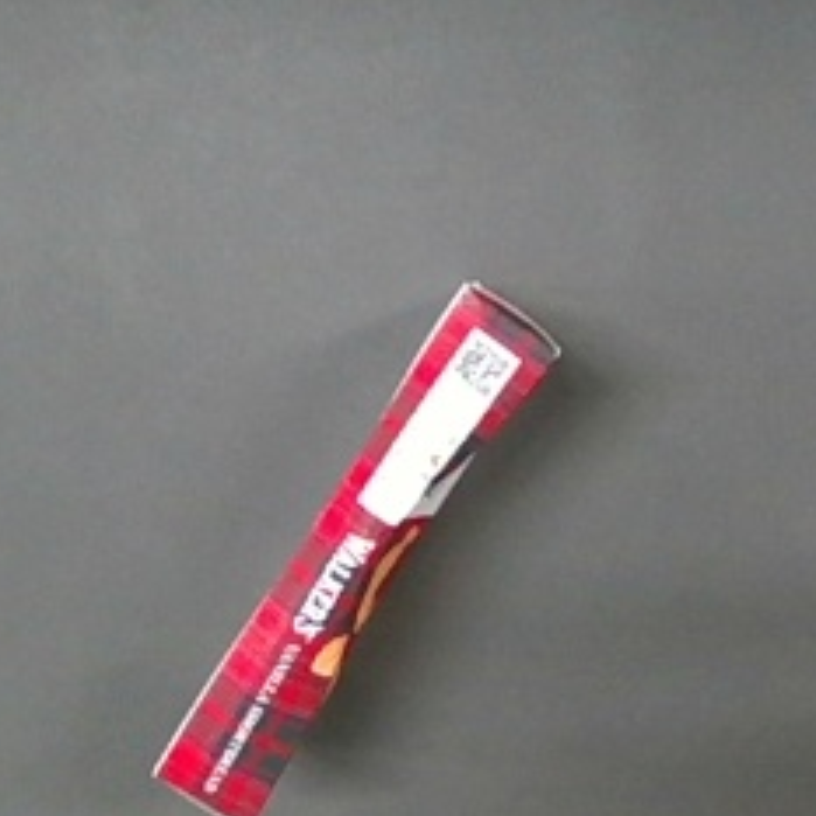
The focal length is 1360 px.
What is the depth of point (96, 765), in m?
0.578
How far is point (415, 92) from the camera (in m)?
0.534
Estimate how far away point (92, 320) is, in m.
0.547
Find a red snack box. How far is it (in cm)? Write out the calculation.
Pixel: (358, 558)
Edges: (196, 801), (517, 309)
Span in pixels = √((517 - 196)² + (801 - 309)²) = 587 px
Physical span ≈ 21.7 cm
Depth = focal length × physical span / span in pixels = 1360 × 21.7 / 587 = 50.3 cm
